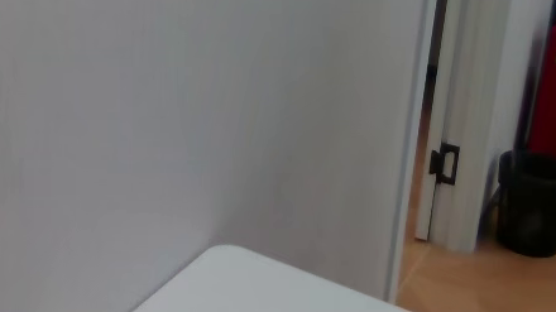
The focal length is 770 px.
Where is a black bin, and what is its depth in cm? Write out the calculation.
Position in the image: (538, 202)
Edges: (520, 254), (544, 155)
Apparent size = √((544 − 520)² + (254 − 155)²) = 102 px
Actual size ≈ 31.9 cm
Depth = focal length × actual size / apparent size = 770 × 31.9 / 102 = 240.8 cm
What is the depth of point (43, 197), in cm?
56.1
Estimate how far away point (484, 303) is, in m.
2.090
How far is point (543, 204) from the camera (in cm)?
225.0
